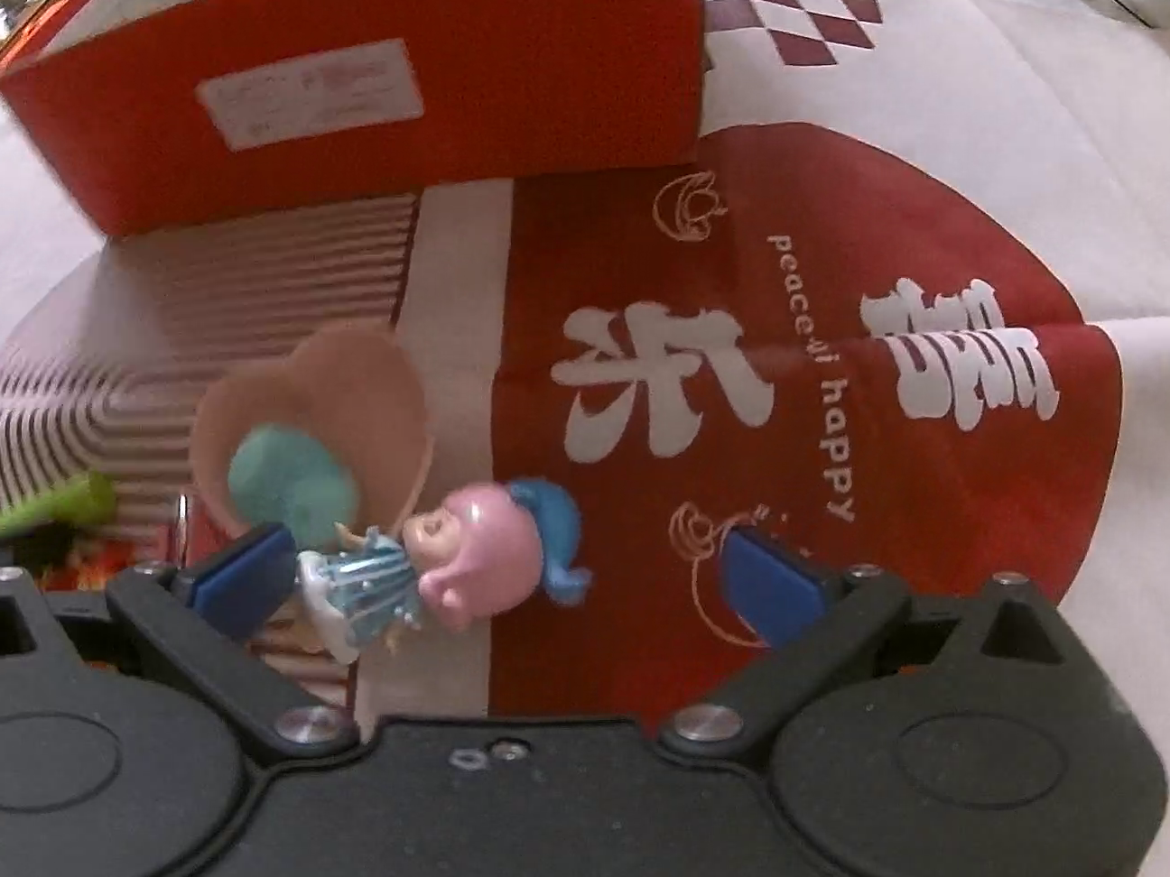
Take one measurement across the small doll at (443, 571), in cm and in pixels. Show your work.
Actual size: about 2.7 cm
Opposite edges: (428, 512), (459, 631)
Size in pixels = sqrt((459 - 428)^2 + (631 - 512)^2) = 123 px
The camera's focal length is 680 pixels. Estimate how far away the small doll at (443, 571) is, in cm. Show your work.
Distance = focal length * actual size / size in pixels = 680 * 2.7 / 123 = 14.9 cm
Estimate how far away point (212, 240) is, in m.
0.28
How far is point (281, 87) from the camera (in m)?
0.22
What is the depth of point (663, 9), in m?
0.19
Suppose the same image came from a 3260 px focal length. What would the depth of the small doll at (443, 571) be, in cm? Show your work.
Distance = focal length * actual size / size in pixels = 3260 * 2.7 / 123 = 71.6 cm
